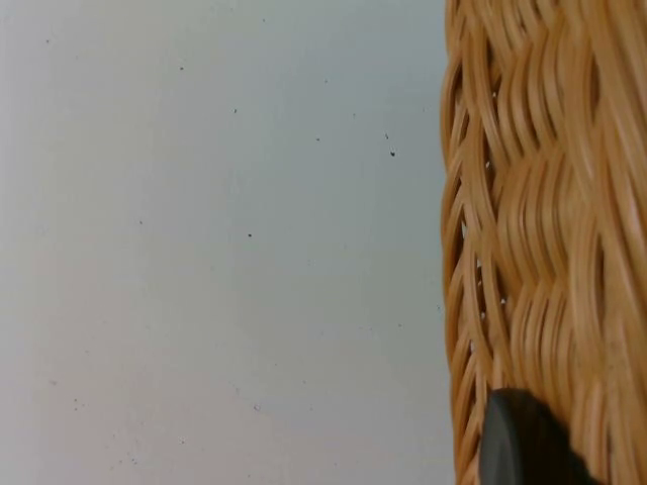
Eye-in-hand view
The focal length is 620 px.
**Question:** Estimate depth: the point at x=4, y=109. Reply in plain English.
**Answer:** The camera depth at the point at x=4, y=109 is 11.1 inches.

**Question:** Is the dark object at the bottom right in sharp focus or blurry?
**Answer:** It is blurry

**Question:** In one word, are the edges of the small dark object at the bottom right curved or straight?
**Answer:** Curved

**Question:** What distance separates the woven wall at pixel x=536, y=232 from the camera? Reply in plain English.
**Answer:** The woven wall at pixel x=536, y=232 appears at a camera distance of 4.1 inches.

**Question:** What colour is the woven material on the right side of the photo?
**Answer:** It is a golden tan brown.

**Question:** What's the depth to the point at x=496, y=392? Reply in plain English.
**Answer:** The camera depth at the point at x=496, y=392 is 4.5 inches.

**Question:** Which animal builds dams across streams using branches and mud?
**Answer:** The beaver

